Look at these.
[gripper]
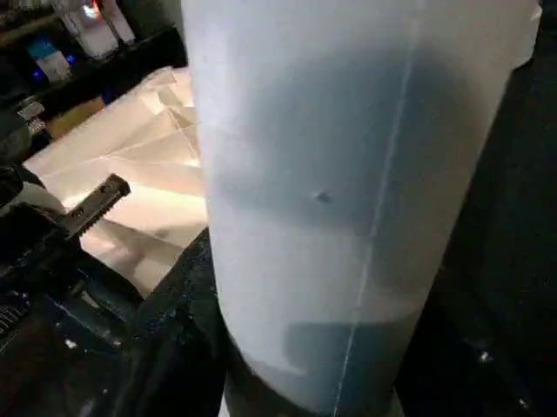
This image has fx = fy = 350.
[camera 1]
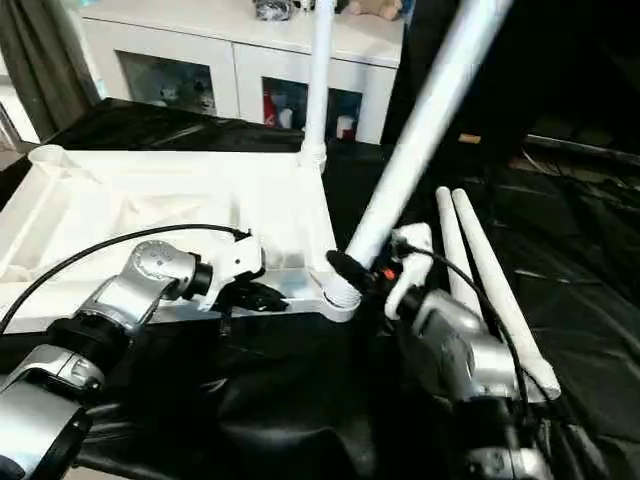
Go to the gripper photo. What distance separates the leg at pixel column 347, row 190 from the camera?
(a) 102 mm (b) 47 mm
(b)
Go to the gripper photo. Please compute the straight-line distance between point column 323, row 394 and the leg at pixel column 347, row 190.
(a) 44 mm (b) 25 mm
(a)
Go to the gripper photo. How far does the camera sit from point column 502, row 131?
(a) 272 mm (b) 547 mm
(a)
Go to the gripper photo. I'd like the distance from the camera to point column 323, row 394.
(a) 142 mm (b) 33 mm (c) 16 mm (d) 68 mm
(d)
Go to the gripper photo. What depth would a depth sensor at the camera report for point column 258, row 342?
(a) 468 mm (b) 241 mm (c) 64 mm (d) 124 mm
(c)
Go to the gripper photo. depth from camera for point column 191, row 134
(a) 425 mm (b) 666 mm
(a)
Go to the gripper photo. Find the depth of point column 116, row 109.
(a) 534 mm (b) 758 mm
(a)
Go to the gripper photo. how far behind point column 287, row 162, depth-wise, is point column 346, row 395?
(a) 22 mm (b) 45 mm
(a)
